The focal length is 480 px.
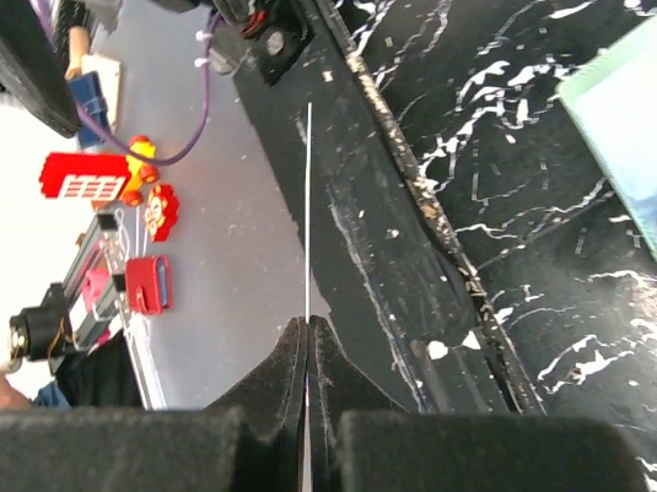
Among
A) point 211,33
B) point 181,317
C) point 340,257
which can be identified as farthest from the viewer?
point 181,317

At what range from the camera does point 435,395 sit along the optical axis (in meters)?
0.344

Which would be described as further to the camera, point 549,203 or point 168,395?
point 168,395

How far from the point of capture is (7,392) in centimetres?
72.5

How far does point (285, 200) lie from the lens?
45.2cm

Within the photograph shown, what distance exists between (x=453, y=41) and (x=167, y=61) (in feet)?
1.370

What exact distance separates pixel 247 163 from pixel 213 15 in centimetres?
17.9

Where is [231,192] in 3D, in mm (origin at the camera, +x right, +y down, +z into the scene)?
(-104, -58, 518)

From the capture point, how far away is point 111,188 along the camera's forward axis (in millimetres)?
642

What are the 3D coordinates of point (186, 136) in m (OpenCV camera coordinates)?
(-0.173, -0.133, 0.585)

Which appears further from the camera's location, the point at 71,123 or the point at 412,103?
the point at 412,103

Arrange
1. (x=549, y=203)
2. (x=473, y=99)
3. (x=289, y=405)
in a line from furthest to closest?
(x=473, y=99) → (x=549, y=203) → (x=289, y=405)

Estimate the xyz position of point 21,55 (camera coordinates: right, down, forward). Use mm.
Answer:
(-73, -45, 112)

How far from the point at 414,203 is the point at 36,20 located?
0.867 feet

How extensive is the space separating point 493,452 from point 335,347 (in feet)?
0.274

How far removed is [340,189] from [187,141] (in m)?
0.267

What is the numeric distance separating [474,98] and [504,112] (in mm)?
23

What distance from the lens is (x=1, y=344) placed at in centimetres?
87.2

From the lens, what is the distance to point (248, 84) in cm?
48.6

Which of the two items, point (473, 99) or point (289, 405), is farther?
point (473, 99)

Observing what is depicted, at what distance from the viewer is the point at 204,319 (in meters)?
0.574

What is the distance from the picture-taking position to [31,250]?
2.138m

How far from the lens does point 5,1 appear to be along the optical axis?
121 mm
